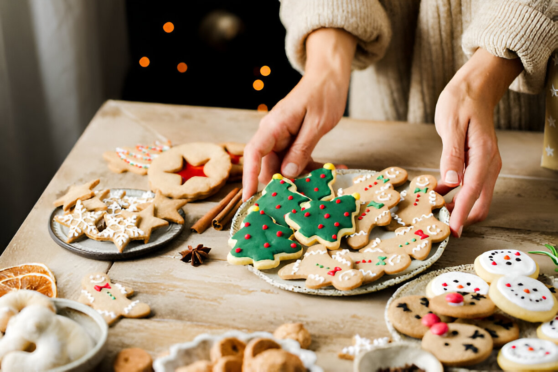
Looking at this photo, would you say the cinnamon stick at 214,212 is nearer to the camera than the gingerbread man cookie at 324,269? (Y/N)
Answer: N
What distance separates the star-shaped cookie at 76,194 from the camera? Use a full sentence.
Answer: Judging by eye, the star-shaped cookie at 76,194 is 89.3cm from the camera.
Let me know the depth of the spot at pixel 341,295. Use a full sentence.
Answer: The spot at pixel 341,295 lies at roughly 75.7cm from the camera.
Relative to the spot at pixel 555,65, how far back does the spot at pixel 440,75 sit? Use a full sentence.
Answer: The distance from the camera to the spot at pixel 440,75 exceeds that to the spot at pixel 555,65 by 18.3cm.
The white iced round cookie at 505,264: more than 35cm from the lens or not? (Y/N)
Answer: Y
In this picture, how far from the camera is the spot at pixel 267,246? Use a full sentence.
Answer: Seen from the camera, the spot at pixel 267,246 lies at a depth of 78.9cm.
